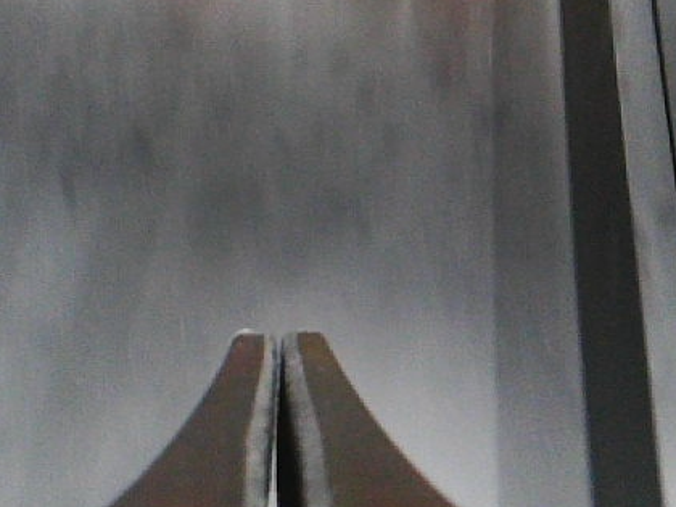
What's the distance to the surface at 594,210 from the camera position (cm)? 45.0 centimeters
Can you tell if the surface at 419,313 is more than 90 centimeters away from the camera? no
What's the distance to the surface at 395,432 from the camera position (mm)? 409 millimeters
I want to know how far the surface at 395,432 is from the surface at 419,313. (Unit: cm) 6.5 centimeters
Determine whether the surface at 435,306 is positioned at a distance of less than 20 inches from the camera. yes
